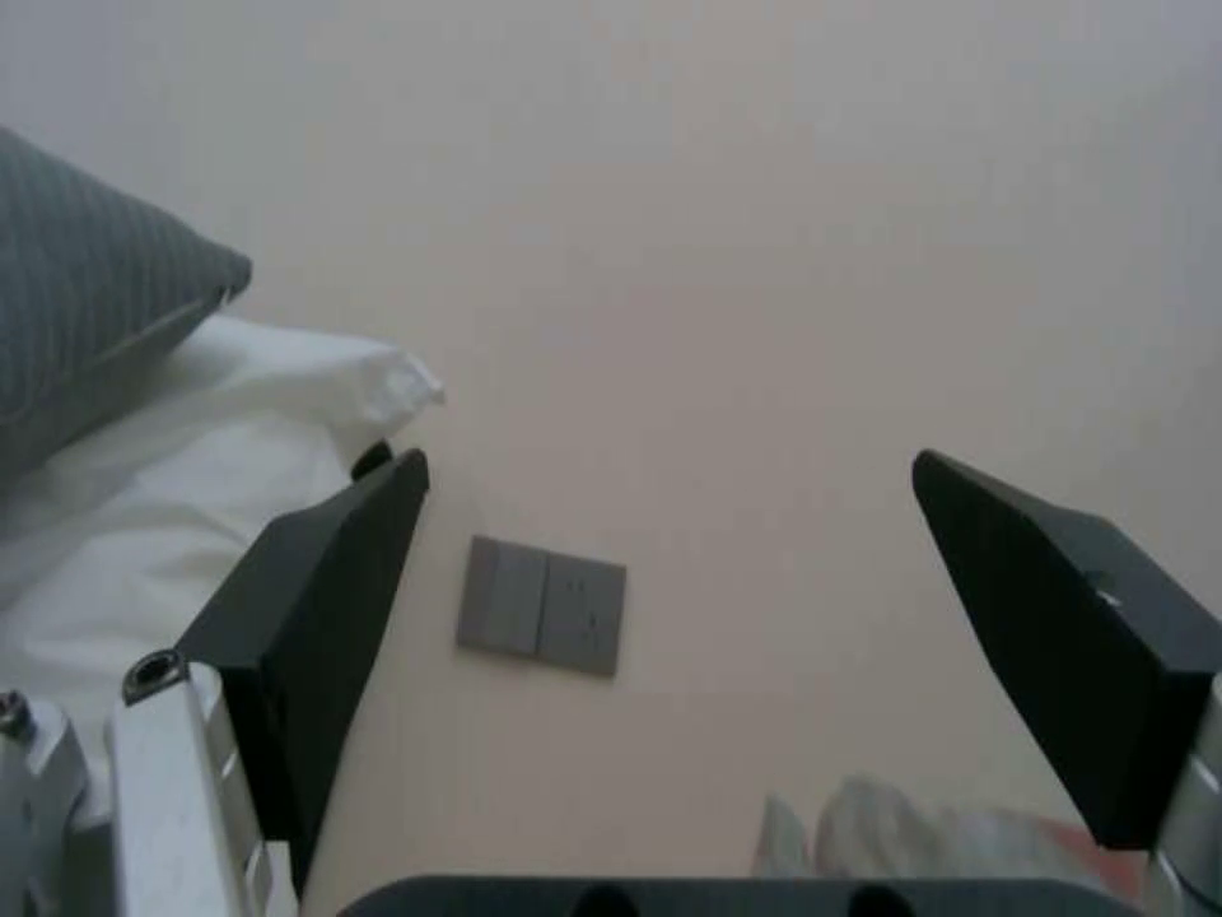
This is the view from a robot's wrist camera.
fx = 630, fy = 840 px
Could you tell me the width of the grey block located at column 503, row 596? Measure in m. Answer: 0.081 metres
